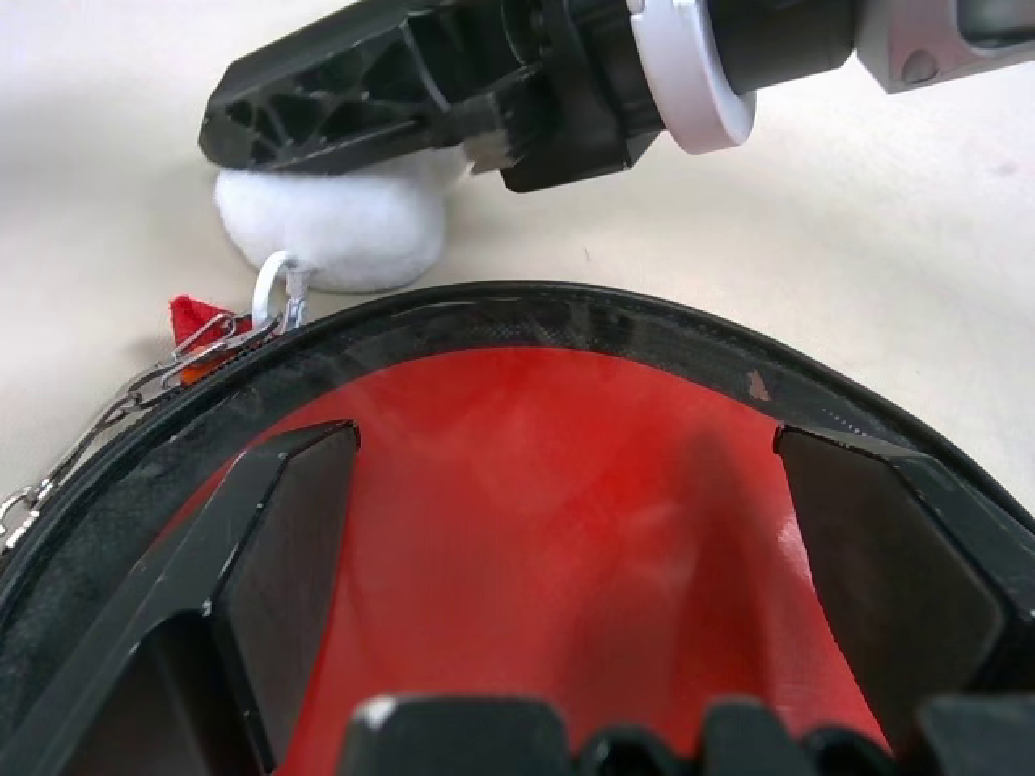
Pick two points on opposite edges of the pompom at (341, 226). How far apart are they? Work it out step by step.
Real span ≈ 4.9 cm
Opposite edges: (232, 237), (446, 217)
Span in the image = √((446 − 232)² + (237 − 217)²) = 215 px
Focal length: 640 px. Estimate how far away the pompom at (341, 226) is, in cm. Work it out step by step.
Depth = focal length × real span / span in the image = 640 × 4.9 / 215 = 14.6 cm
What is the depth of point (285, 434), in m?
0.10
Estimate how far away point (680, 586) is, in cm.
10.5
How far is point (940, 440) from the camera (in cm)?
13.2
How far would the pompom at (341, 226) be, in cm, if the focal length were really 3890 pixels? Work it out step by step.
Depth = focal length × real span / span in the image = 3890 × 4.9 / 215 = 88.7 cm
